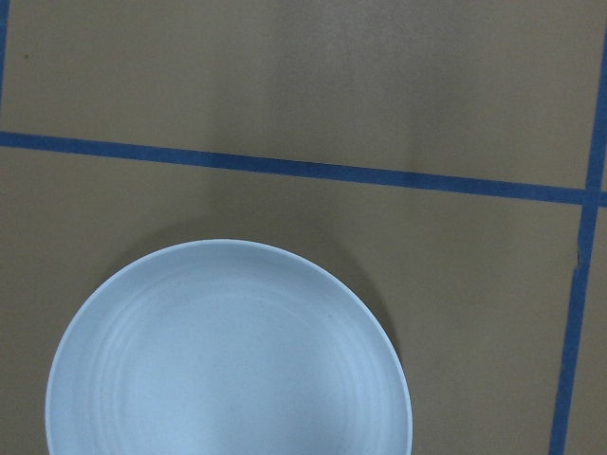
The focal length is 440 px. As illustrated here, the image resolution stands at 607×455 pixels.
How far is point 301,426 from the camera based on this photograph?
0.29 metres

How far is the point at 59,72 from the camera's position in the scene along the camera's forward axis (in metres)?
0.29

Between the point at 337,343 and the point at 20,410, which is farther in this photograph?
the point at 20,410

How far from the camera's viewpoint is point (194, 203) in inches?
11.58

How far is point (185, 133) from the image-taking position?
0.956 feet

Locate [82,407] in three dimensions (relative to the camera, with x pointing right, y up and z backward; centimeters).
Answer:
(-14.4, -11.8, -28.5)

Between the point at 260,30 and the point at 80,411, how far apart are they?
27.4cm

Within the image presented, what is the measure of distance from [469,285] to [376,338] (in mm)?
73

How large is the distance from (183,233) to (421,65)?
0.19 meters

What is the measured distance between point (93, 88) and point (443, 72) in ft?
0.76

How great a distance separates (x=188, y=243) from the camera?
270 millimetres

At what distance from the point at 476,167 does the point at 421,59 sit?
7.8cm

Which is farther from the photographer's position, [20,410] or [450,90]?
[20,410]

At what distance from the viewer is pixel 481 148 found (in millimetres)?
282

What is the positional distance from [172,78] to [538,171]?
0.24m

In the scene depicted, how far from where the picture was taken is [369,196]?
287mm

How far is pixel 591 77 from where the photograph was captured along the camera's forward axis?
276mm

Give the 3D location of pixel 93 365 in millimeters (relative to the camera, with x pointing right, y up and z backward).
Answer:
(-138, -91, -285)

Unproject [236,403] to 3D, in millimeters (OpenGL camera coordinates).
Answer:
(-46, -119, -294)

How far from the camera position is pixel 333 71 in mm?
284
